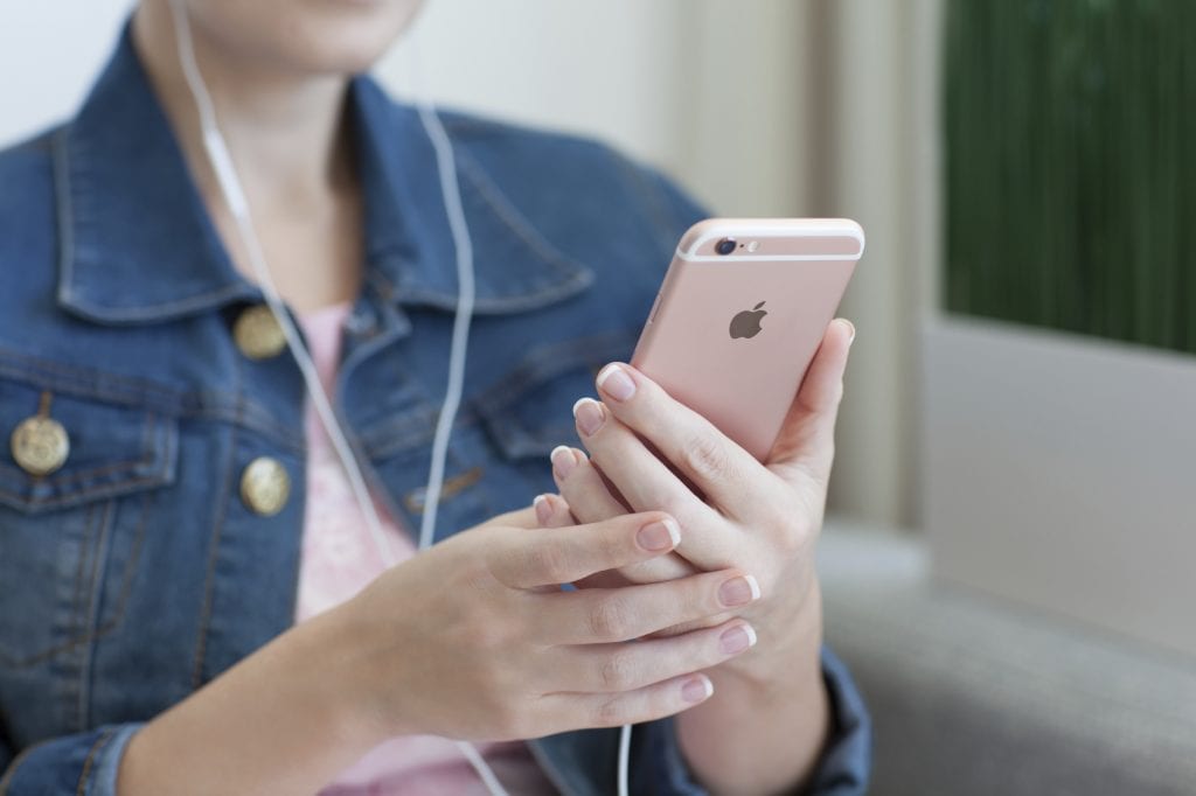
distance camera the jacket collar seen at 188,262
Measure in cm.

About 108.7 cm

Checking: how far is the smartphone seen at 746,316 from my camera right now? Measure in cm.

About 82.2 cm

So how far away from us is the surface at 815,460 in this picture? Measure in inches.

About 34.2 in

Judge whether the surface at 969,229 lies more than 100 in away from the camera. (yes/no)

No

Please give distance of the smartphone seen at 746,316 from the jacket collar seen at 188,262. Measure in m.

About 0.367 m

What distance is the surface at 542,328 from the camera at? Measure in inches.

About 45.0 in

